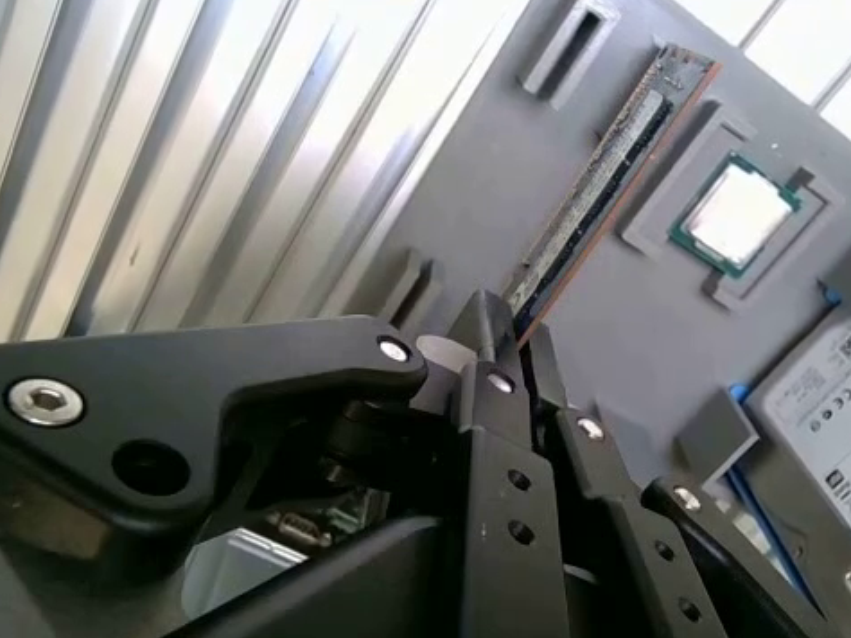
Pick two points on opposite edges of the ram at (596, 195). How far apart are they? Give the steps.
Actual size ≈ 6.1 cm
Opposite edges: (515, 318), (693, 53)
Apparent size = √((693 - 515)² + (318 - 53)²) = 319 px
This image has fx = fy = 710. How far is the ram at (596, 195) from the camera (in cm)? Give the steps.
Depth = focal length × actual size / apparent size = 710 × 6.1 / 319 = 13.6 cm
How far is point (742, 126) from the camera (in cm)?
25.2
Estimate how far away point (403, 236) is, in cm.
28.3
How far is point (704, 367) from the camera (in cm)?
31.3
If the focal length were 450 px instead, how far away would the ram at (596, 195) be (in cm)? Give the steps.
Depth = focal length × actual size / apparent size = 450 × 6.1 / 319 = 8.6 cm
